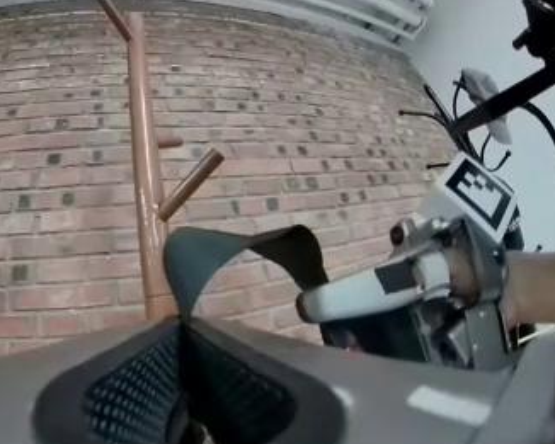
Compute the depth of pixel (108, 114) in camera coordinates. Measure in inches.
About 22.4 in
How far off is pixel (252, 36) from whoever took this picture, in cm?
About 100.5 cm
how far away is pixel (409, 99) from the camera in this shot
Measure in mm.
About 1465 mm
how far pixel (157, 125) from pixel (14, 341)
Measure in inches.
About 25.8 in
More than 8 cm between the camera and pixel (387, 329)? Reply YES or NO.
YES
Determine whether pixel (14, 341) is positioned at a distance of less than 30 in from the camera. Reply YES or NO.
YES
